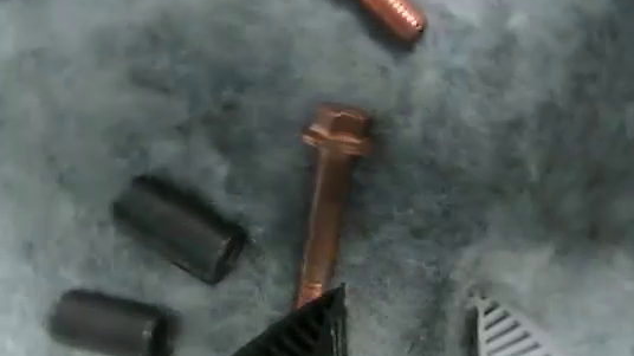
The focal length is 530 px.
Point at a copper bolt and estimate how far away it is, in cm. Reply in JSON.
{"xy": [337, 133], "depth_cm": 13.3}
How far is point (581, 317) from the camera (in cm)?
13.9
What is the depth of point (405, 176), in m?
0.142
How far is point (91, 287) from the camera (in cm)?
17.5
